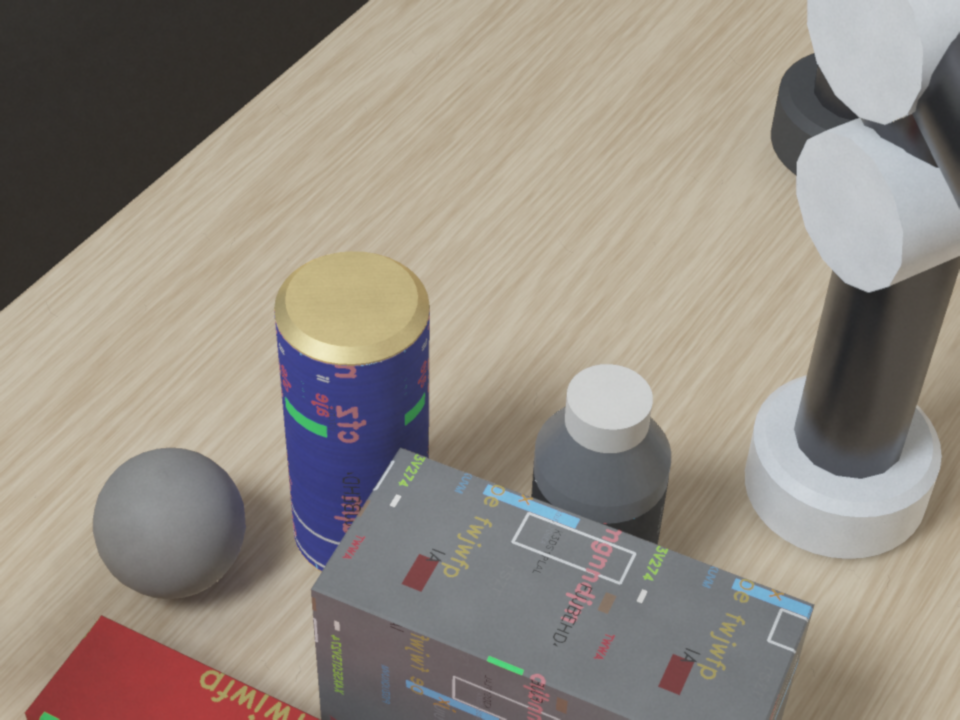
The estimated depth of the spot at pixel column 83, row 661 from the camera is 62.7cm.
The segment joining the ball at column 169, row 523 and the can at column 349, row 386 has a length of 9.5cm.
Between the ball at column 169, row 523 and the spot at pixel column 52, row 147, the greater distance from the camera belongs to the spot at pixel column 52, row 147.
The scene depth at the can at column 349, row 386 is 60.7cm.
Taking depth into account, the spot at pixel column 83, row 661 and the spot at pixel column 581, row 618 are 17.9cm apart.
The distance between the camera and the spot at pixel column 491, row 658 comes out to 56.6cm.
